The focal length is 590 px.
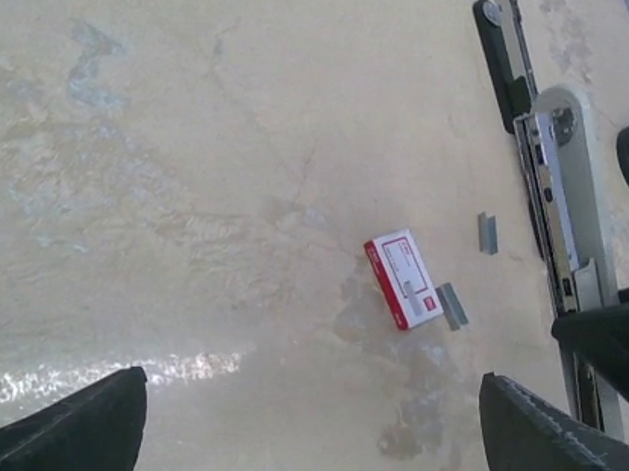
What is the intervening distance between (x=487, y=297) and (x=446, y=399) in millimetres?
102

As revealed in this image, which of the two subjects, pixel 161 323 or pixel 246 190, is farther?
pixel 246 190

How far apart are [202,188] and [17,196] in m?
0.103

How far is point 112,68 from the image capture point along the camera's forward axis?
37.0 cm

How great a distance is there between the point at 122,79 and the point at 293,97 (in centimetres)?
12.3

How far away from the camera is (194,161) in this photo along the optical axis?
37.8cm

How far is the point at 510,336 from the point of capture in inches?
18.84

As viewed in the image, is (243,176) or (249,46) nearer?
(243,176)

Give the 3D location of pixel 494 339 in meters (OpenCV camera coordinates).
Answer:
(0.147, 0.085, 0.468)

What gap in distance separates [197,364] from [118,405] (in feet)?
0.683

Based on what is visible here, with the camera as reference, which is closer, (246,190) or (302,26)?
(246,190)

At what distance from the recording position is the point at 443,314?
1.467 feet

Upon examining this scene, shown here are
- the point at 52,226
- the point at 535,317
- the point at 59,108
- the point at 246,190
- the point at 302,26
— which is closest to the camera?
the point at 52,226

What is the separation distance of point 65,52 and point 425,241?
0.908 ft

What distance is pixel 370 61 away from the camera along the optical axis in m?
0.502

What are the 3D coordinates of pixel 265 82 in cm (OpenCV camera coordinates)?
(-3.4, -10.8, 43.2)

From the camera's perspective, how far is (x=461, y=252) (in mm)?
482

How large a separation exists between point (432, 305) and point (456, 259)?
63mm

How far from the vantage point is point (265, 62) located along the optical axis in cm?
43.8

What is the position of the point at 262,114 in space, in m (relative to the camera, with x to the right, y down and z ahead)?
(-0.035, -0.083, 0.421)

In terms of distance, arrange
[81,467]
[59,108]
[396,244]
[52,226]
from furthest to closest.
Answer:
[396,244]
[59,108]
[52,226]
[81,467]

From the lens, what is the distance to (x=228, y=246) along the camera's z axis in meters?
0.368

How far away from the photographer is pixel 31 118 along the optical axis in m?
0.332
